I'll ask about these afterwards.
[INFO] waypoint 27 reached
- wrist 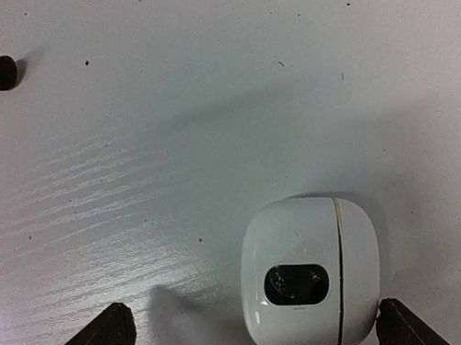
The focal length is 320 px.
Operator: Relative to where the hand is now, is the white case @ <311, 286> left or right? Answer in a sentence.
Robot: Measured against the claw, the white case @ <311, 286> lies right.
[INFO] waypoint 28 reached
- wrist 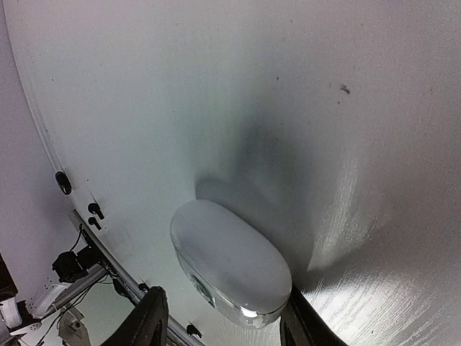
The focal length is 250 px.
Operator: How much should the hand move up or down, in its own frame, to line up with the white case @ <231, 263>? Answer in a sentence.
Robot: In the wrist camera image, the vertical offset of the white case @ <231, 263> from the gripper's pointing line is 3 cm up.
